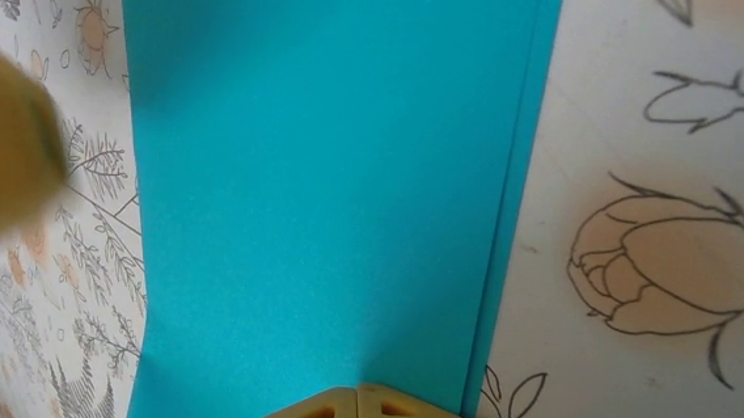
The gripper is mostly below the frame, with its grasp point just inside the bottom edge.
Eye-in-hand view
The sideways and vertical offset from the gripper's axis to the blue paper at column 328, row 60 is 0.005 m left and 0.059 m up.
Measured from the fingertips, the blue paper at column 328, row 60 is 0.061 m away.
